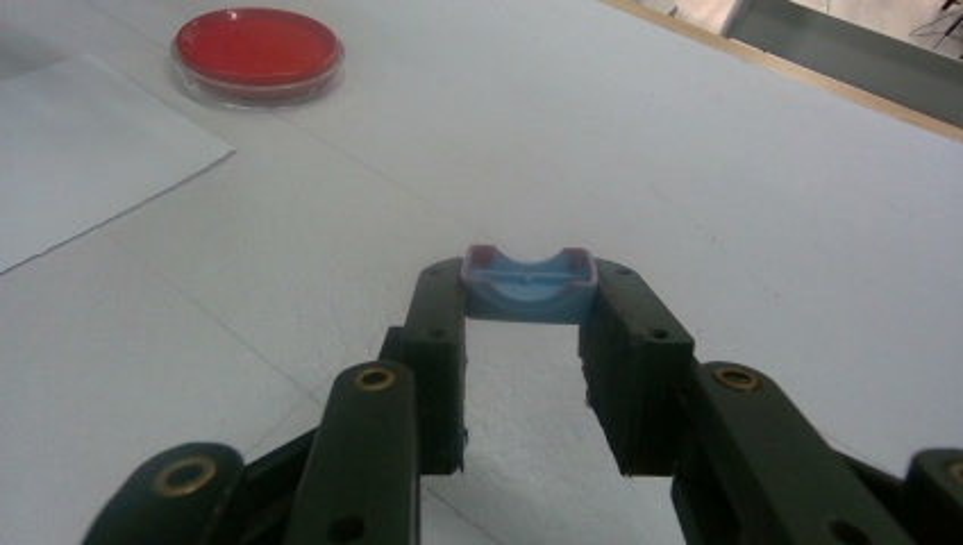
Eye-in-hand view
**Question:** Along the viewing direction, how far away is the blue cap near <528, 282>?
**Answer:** 8.3 cm

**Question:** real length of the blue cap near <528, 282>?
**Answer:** 2.2 cm

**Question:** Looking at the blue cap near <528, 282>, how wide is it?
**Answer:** 1.0 cm

